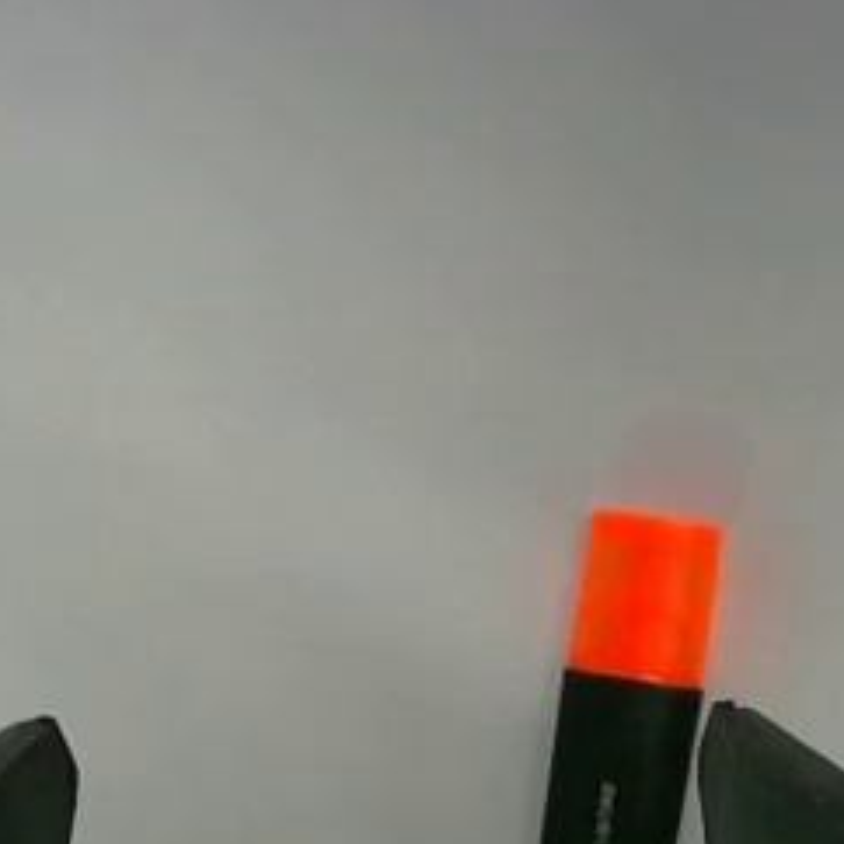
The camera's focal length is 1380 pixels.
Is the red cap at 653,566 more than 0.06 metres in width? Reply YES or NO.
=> NO.
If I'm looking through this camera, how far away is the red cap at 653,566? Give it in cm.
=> 26.8 centimetres or so.
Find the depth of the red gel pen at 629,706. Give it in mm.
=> The red gel pen at 629,706 sits about 264 millimetres away.
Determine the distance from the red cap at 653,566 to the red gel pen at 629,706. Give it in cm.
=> They're about 2.7 centimetres apart.
